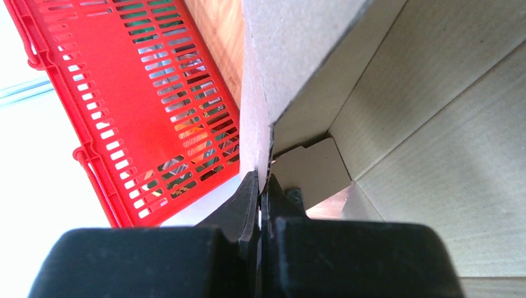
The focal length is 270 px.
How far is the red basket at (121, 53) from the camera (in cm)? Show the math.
True size ≈ 23.4 cm
Edge pixels: (69, 118), (206, 49)
Apparent size = √((206 − 69)² + (118 − 49)²) = 153 px
Distance = focal length × true size / apparent size = 270 × 23.4 / 153 = 41.3 cm
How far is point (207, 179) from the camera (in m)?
0.417
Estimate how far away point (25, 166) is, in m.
0.631
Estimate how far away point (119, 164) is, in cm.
38.2
